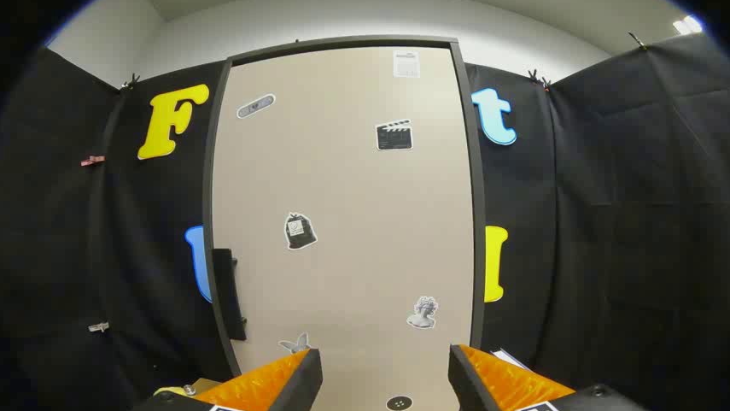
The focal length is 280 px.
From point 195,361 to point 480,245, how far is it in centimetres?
98.2

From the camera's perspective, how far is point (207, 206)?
0.336 metres

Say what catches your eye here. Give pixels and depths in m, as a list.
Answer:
- shoe cabinet (345, 247): 0.327 m

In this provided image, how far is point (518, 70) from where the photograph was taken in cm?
95.8

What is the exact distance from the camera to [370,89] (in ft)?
1.119

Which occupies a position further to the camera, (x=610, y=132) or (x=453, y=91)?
(x=610, y=132)

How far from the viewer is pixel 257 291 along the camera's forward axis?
32.5cm

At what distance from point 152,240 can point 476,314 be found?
3.135 feet

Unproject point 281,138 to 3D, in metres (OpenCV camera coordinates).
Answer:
(-0.108, -0.099, 0.340)

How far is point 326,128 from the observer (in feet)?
1.111

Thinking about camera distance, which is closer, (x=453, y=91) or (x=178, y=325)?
(x=453, y=91)

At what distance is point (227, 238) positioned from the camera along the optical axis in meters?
0.332

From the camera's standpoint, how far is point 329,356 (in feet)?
1.045

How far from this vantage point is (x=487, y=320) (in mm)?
855

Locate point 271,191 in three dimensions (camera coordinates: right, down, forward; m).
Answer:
(-0.117, -0.021, 0.335)

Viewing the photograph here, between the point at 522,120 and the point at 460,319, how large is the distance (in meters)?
0.939

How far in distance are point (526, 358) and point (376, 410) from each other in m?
0.836

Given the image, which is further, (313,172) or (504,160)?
(504,160)
